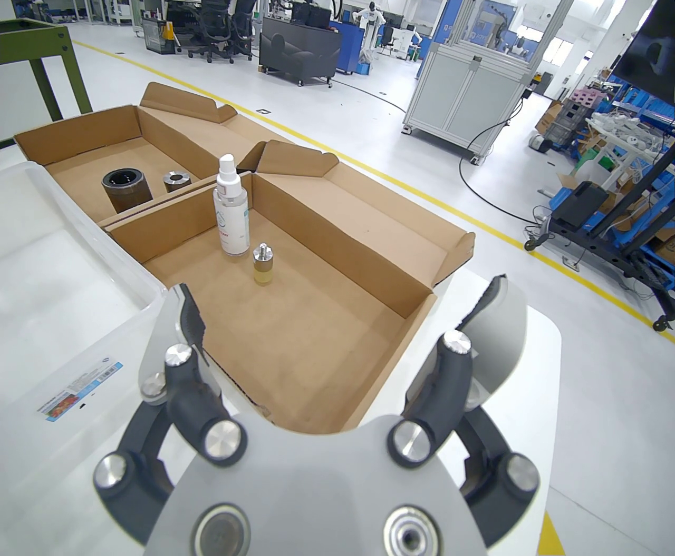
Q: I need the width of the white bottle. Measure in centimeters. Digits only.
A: 3.8
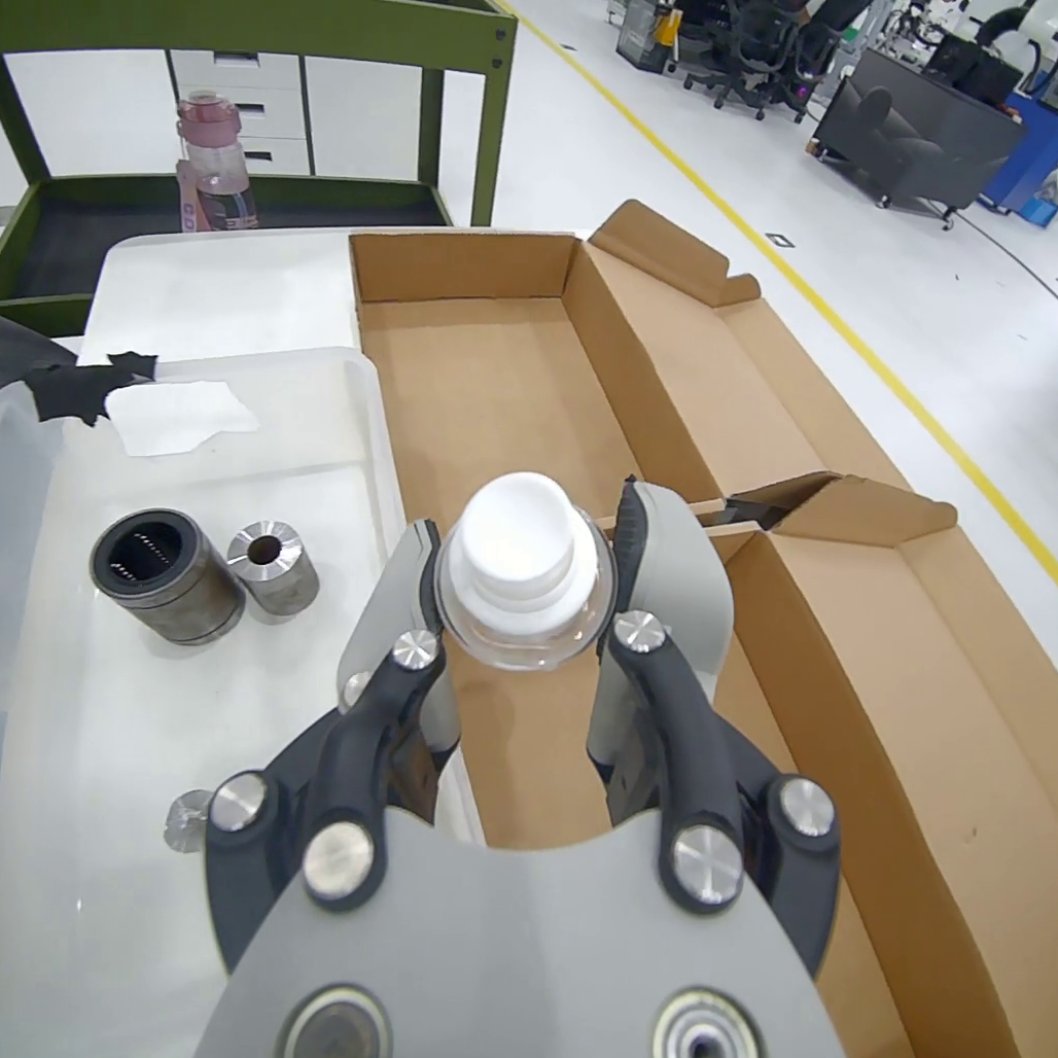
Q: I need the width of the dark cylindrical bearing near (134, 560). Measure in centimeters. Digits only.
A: 5.4
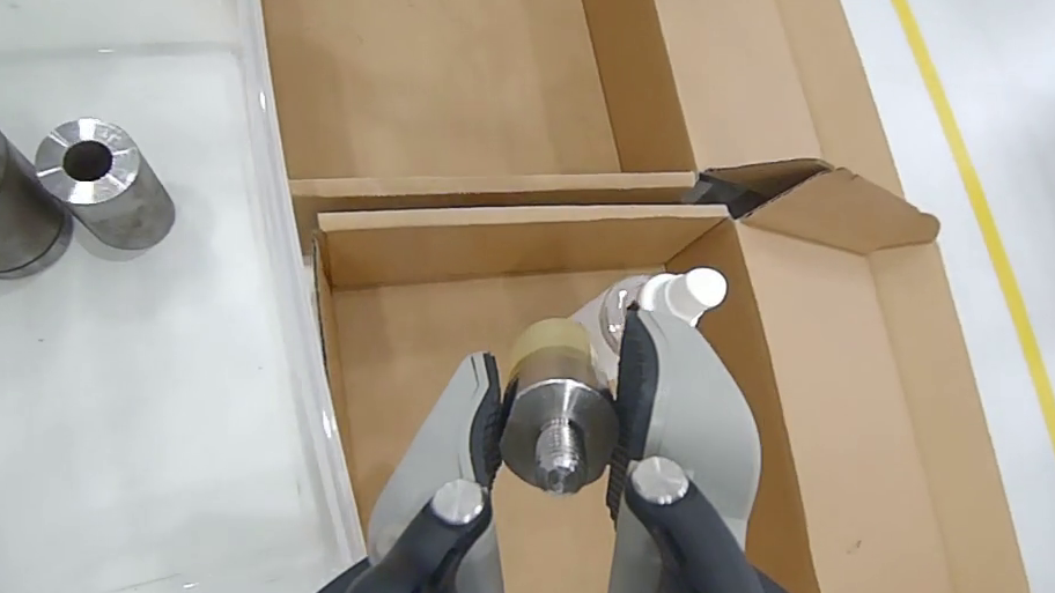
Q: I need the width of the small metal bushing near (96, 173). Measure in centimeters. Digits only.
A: 3.7
